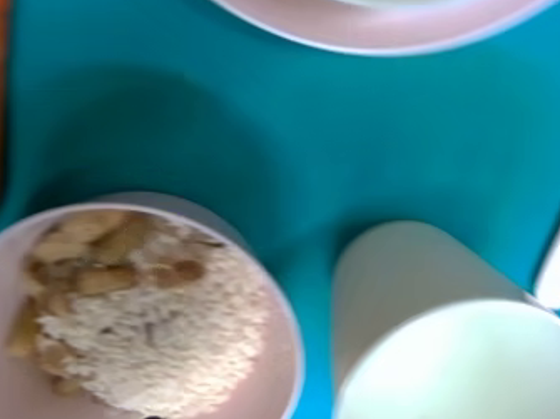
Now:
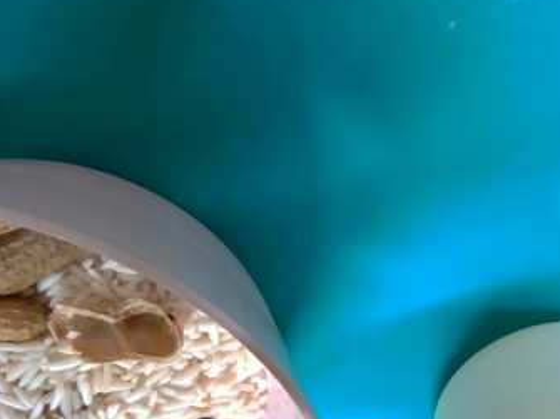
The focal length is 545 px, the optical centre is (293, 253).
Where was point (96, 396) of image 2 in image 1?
[169, 312]
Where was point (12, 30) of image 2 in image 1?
[93, 133]
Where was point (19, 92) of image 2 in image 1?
[101, 162]
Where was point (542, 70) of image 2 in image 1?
[362, 88]
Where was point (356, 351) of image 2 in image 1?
[313, 267]
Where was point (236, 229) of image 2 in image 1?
[226, 209]
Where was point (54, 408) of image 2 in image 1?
[149, 322]
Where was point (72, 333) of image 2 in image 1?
[151, 277]
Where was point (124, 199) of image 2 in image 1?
[163, 201]
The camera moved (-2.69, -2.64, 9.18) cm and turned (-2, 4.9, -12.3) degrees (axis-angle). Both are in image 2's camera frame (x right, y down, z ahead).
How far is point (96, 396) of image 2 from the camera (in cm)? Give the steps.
In image 1: (169, 312)
Lens distortion: small
Corrected for the turn = (169, 312) rotated by (2, -4.9, 12.3) degrees = (112, 261)
Shift in y = 261 - 396 = -135 px
Pixels from centre = 261 - 253 = 8 px
Depth = (focal length · move down - pixels from centre · move ahead) / shift = (545 · (-2.64) - 8 · 9.18) / (-135) = (-1438.8 - 73.44) / (-135) = -1512.24 / (-135) = 11.2 cm
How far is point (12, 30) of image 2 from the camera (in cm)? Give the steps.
In image 1: (93, 133)
Lens distortion: small
Corrected for the turn = (93, 133) rotated by (2, -4.9, 12.3) degrees = (70, 62)
Shift in x = 70 - 12 = 58 px
Pixels from centre = 70 - 293 = -223 px
Depth = (focal length · move right - pixels from centre · move ahead) / shift = (545 · (-2.69) - (-223) · 9.18) / 58 = (-1466.05 - (-2047.14)) / 58 = 581.09 / 58 = 10.0 cm
